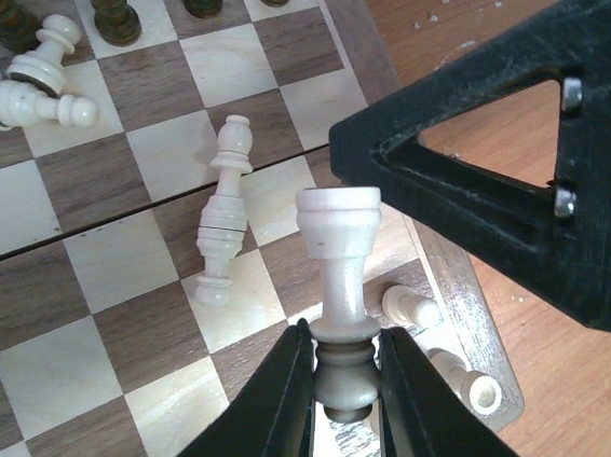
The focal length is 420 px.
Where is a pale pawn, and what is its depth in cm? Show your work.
Location: (223, 215)
Edge pixels: (208, 304), (243, 117)
Size in pixels = sqrt((243 - 208)^2 + (304 - 117)^2) = 190 px
Real size: about 7.1 cm
Depth = focal length * real size / size in pixels = 420 * 7.1 / 190 = 15.7 cm
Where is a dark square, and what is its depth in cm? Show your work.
Location: (149, 332)
Edge pixels: (136, 298), (167, 373)
Size in pixels = sqrt((167 - 136)^2 + (373 - 298)^2) = 81 px
Real size: about 2.9 cm
Depth = focal length * real size / size in pixels = 420 * 2.9 / 81 = 15.0 cm
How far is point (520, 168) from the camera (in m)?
0.232
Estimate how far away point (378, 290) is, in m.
0.175
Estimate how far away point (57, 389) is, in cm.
13.9
